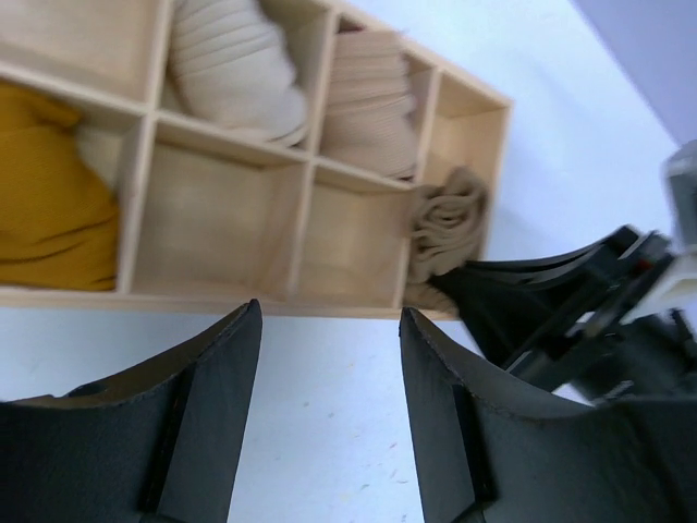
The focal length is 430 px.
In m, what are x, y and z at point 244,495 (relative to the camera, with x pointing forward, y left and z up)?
(0.282, 0.068, -0.154)

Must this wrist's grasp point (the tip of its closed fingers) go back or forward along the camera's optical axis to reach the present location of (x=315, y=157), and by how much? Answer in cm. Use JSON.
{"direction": "forward", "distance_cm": 7.1}

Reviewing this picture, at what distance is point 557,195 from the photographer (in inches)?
18.24

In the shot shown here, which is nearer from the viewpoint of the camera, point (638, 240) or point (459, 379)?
point (459, 379)

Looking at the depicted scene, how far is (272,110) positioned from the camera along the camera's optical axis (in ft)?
0.665

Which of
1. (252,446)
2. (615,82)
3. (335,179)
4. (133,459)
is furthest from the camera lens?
(615,82)

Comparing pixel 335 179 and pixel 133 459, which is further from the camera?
pixel 335 179

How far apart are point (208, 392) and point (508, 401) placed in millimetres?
63

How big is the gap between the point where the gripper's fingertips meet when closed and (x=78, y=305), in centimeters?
10.2

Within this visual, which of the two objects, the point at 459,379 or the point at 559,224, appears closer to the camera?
the point at 459,379

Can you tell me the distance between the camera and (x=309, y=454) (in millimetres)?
310

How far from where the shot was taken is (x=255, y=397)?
27.7cm

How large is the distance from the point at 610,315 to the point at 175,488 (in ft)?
0.618

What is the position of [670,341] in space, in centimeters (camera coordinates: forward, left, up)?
(20.0, -15.3, -3.7)

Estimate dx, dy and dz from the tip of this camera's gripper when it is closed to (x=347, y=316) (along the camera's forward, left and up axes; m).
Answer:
(0.084, -0.006, -0.011)

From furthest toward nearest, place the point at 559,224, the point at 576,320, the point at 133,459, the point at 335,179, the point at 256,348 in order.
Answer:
the point at 559,224 > the point at 335,179 > the point at 576,320 > the point at 256,348 > the point at 133,459

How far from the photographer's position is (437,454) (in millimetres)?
91

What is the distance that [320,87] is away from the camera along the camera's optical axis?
214mm

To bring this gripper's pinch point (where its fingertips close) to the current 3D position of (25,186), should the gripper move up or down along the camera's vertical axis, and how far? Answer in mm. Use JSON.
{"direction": "up", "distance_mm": 46}

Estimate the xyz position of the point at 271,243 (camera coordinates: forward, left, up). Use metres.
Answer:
(0.240, 0.042, 0.012)

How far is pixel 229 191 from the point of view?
24.5cm

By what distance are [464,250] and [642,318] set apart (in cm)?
9.6

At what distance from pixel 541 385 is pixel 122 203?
217 millimetres

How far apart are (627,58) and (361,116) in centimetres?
42.0

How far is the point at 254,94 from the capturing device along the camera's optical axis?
0.645 feet

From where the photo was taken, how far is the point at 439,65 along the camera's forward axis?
0.258 metres

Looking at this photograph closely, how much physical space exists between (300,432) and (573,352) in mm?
190
